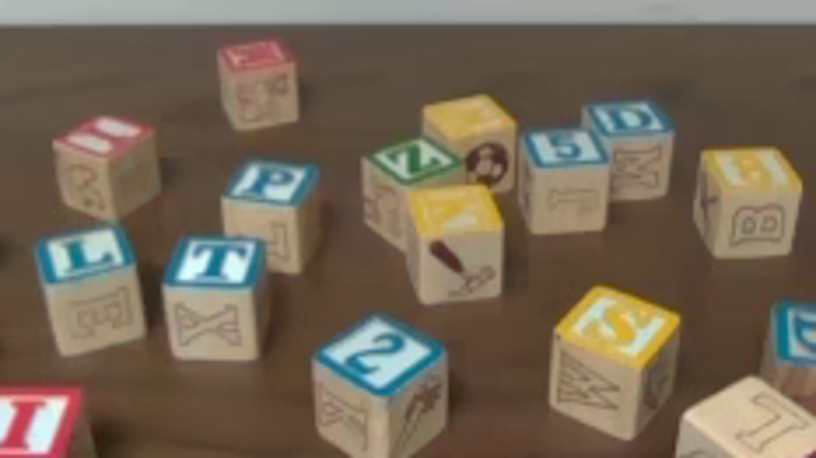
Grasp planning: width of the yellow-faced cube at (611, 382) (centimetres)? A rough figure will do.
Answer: 4 cm.
